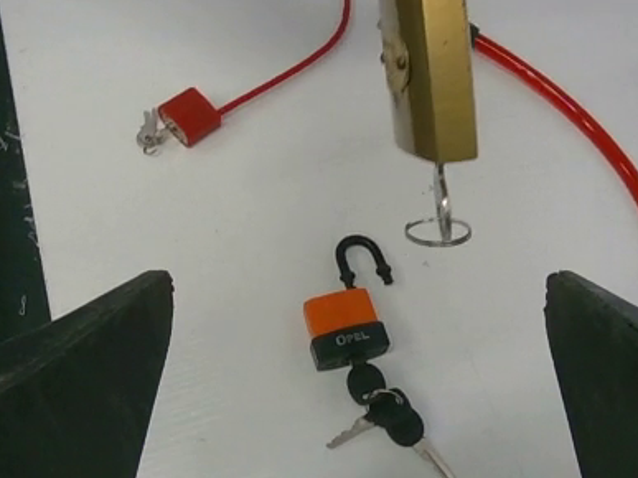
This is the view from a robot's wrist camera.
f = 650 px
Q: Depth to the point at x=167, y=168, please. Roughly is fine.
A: 18 in.
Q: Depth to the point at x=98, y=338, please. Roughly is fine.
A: 4 in.
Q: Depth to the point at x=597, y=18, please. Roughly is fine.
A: 22 in.
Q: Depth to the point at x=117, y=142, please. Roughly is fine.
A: 18 in.
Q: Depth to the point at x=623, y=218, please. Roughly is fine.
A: 18 in.
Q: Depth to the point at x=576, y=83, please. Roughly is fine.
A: 21 in.
